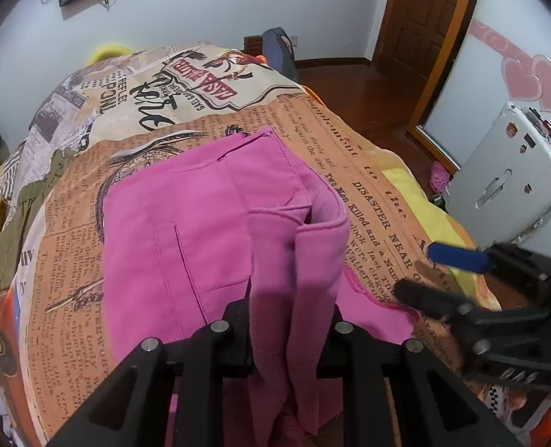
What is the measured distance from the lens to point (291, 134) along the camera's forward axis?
11.25 inches

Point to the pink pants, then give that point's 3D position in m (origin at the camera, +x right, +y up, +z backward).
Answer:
(192,215), at (-0.056, 0.005, -0.150)

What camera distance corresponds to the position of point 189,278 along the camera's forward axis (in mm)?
125

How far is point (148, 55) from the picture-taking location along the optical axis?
1.410ft

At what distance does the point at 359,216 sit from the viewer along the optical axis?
21.2 centimetres

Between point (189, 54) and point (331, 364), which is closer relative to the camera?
point (331, 364)

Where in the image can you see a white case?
(502,186)

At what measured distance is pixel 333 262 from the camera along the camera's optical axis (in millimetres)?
60

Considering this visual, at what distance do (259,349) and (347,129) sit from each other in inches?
12.54

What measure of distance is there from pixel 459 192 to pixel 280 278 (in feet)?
3.359

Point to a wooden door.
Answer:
(419, 30)

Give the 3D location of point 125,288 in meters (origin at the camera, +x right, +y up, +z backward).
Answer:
(-0.092, -0.039, -0.117)

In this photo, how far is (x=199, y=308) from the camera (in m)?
0.113

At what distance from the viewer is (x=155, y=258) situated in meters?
0.131

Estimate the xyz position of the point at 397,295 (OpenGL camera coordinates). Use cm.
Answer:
(7.2, -4.3, -12.0)

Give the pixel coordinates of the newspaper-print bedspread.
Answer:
(377, 193)

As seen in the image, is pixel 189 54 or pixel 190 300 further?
pixel 189 54

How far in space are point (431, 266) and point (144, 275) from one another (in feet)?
0.779

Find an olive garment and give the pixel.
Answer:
(22, 204)

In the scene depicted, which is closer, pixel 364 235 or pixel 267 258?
pixel 267 258

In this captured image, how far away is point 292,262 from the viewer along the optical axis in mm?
62

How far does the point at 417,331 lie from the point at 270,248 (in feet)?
0.493
